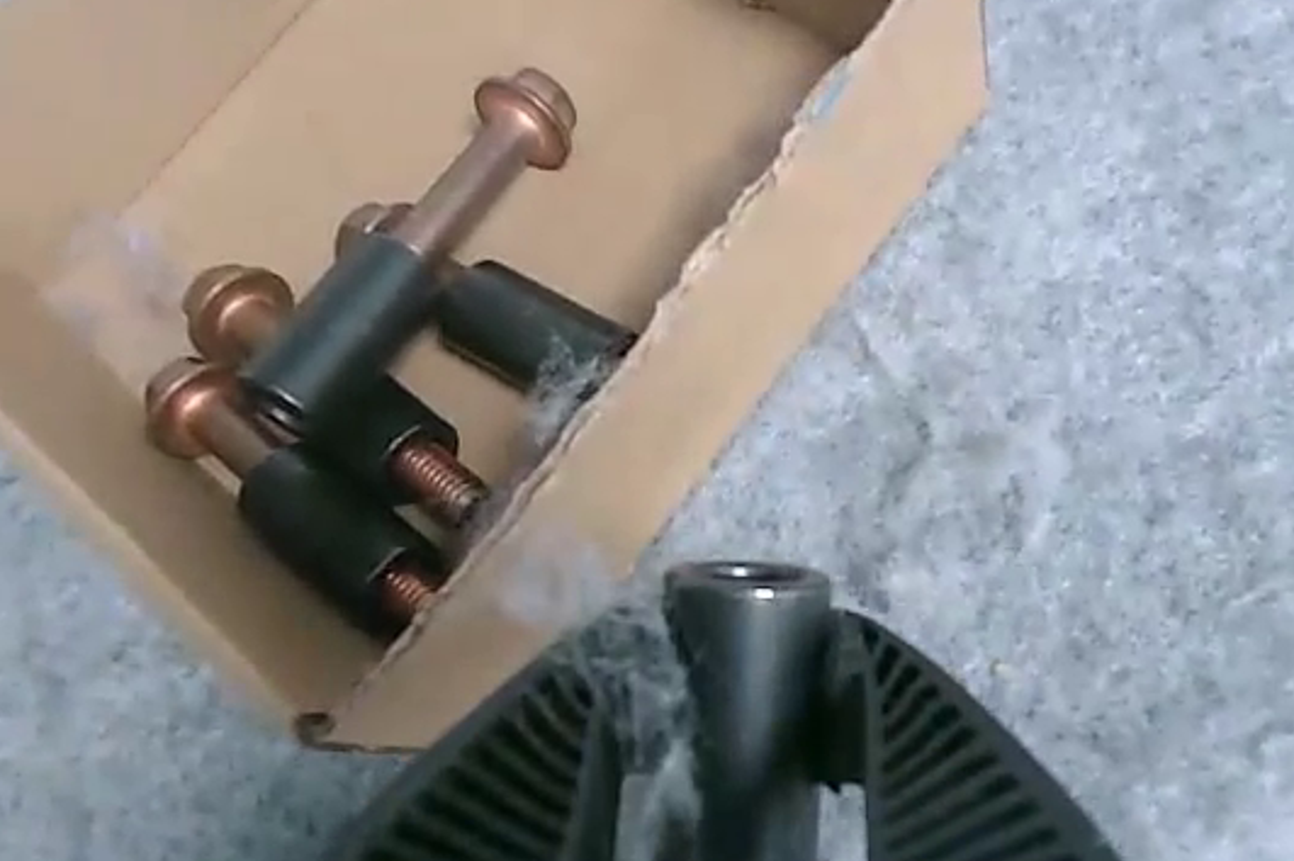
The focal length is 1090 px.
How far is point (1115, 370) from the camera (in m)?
0.185
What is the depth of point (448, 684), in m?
0.159
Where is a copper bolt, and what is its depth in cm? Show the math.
Location: (524, 108)
Edges: (438, 260), (549, 77)
Span in pixels = √((549 − 438)² + (260 − 77)²) = 214 px
Real span ≈ 4.3 cm
Distance from the camera = focal length × real span ÷ span in pixels = 1090 × 4.3 ÷ 214 = 21.9 cm
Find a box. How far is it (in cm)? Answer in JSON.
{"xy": [244, 52], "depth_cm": 24.9}
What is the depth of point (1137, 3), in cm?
20.9
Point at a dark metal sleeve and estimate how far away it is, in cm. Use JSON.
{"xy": [747, 623], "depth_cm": 11.2}
